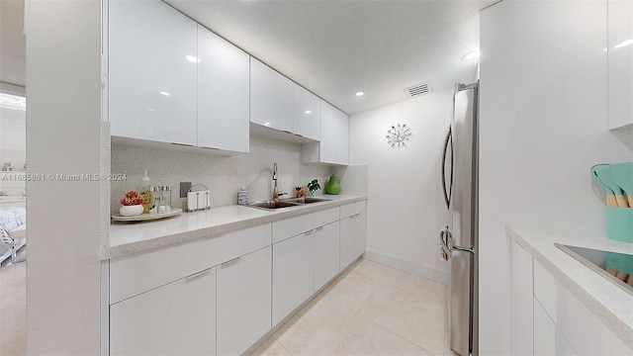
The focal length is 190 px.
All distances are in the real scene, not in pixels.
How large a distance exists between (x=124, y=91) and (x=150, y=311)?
103 centimetres

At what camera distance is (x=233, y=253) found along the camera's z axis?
110 centimetres

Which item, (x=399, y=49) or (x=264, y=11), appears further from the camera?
(x=399, y=49)

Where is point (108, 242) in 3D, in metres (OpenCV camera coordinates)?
(-0.76, 0.24, 0.70)

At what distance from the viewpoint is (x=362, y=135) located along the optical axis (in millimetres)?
2754

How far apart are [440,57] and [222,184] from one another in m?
2.12

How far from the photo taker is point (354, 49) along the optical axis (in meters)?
1.51

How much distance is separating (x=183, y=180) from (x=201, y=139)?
0.43 metres

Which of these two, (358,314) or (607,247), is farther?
(358,314)

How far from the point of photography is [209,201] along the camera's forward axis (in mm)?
1498

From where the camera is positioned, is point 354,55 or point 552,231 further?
point 354,55

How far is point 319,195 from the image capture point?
2811mm

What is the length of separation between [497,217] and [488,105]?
66cm

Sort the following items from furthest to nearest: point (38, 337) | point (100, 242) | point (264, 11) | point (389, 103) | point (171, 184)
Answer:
1. point (389, 103)
2. point (171, 184)
3. point (264, 11)
4. point (100, 242)
5. point (38, 337)

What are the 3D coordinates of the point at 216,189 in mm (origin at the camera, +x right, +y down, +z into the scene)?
(-859, 97, 1646)

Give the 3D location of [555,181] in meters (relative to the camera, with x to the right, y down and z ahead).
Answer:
(1.22, 0.02, 0.98)

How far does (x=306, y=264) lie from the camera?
164 centimetres

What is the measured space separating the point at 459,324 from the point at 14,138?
2.18m

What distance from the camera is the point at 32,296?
0.52 meters

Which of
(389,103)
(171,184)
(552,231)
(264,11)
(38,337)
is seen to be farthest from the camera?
(389,103)

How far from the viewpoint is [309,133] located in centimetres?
212

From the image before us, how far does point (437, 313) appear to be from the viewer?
1635mm

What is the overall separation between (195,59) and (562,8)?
202 cm
